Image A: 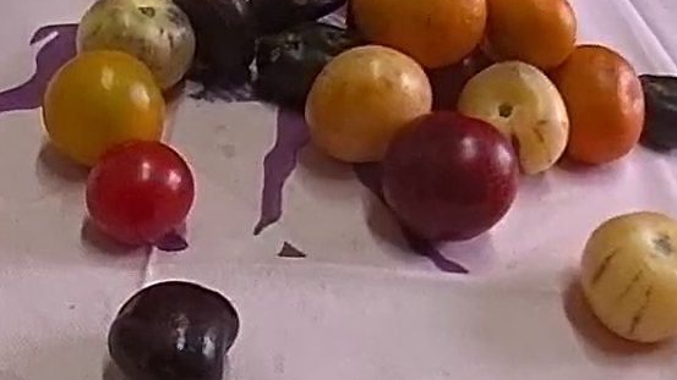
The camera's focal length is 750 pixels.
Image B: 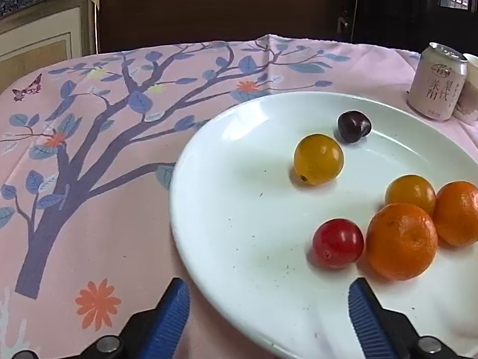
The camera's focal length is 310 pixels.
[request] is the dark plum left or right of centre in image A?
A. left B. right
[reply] A.
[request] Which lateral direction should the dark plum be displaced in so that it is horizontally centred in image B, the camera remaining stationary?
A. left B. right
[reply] A.
